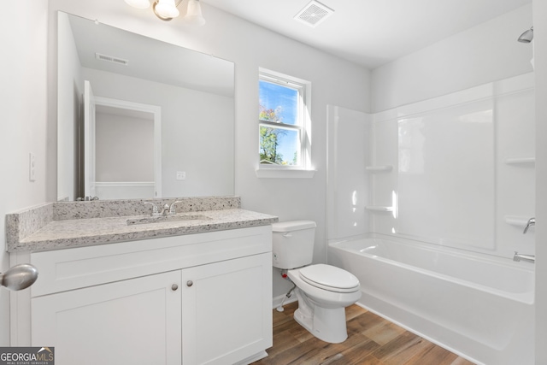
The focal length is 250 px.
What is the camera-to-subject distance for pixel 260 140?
2.25 m

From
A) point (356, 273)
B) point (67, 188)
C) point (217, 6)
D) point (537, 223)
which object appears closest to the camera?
point (537, 223)

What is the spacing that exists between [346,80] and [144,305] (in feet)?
8.91

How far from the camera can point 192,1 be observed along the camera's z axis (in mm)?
1665

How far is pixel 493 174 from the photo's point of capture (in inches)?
79.3

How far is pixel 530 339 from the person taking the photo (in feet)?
4.39

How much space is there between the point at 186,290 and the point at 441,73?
2806 mm

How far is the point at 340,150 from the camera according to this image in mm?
2652

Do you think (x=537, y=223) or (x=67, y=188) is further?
(x=67, y=188)

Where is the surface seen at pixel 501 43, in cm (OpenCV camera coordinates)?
(184, -112, 198)

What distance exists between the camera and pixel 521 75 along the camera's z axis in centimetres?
187

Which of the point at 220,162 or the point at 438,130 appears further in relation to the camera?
the point at 438,130

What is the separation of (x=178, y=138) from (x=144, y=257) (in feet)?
3.08

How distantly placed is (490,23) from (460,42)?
0.71ft

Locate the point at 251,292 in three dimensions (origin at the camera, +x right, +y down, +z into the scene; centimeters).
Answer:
(-13, 66, 147)

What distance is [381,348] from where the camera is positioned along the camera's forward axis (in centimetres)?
168

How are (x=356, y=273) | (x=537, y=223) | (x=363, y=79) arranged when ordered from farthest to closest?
(x=363, y=79) → (x=356, y=273) → (x=537, y=223)

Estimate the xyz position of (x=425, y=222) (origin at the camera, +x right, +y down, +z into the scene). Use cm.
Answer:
(151, 40, 246)

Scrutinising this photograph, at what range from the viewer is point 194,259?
1274mm

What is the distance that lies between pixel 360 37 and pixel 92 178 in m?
2.46

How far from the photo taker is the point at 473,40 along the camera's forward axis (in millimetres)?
2131

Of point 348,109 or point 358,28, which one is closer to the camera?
point 358,28

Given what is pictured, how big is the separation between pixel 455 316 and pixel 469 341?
146 millimetres
